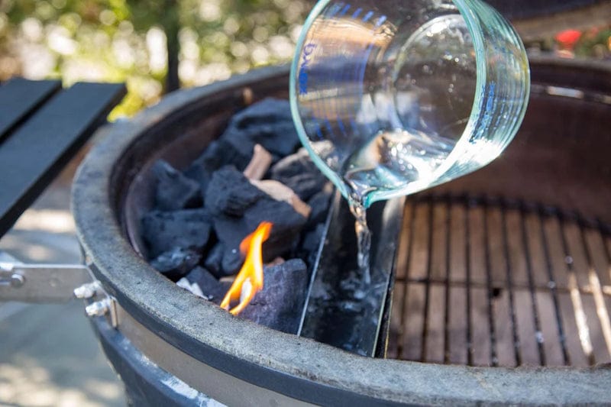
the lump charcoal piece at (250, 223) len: 7.8 cm.
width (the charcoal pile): 18.7 cm.
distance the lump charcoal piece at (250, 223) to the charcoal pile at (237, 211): 1.9 cm.
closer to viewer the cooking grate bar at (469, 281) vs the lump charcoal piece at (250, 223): The lump charcoal piece.
